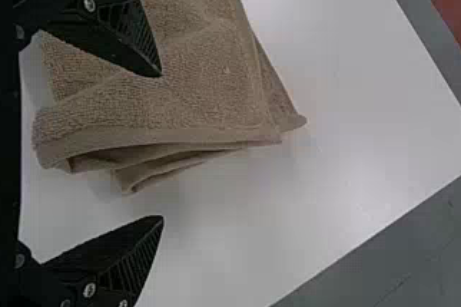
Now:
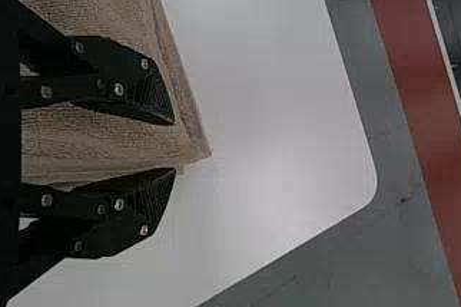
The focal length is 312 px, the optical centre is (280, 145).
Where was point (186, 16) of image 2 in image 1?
[263, 15]
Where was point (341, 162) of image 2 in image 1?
[434, 124]
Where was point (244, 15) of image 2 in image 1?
[310, 4]
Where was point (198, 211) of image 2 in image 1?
[306, 180]
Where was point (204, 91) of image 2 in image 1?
[290, 75]
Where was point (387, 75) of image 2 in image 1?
[458, 56]
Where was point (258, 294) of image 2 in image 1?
[366, 303]
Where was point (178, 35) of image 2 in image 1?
[259, 32]
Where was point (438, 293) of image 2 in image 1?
out of view
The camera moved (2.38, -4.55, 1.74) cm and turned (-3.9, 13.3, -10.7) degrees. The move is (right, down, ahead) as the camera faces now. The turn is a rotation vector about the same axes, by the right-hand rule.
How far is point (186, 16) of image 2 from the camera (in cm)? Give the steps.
Same point in image 1: (263, 15)
Lens distortion: small
Without the rotation = (263, 15) rotated by (3.9, -13.3, 10.7) degrees = (215, -23)
Shift in y = -23 - 16 = -39 px
Pixels from centre = -23 - 145 = -168 px
Depth = (focal length × move down - pixels from centre × move ahead) / shift = (312 × (-4.55) - (-168) × 1.74) / (-39) = (-1419.6 - (-292.32)) / (-39) = -1127.28 / (-39) = 28.9 cm
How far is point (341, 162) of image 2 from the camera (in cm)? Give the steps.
Same point in image 1: (434, 124)
Lens distortion: small
Without the rotation = (434, 124) rotated by (3.9, -13.3, 10.7) degrees = (356, 126)
Shift in y = 126 - 162 = -36 px
Pixels from centre = 126 - 145 = -19 px
Depth = (focal length × move down - pixels from centre × move ahead) / shift = (312 × (-4.55) - (-19) × 1.74) / (-36) = (-1419.6 - (-33.06)) / (-36) = -1386.54 / (-36) = 38.5 cm
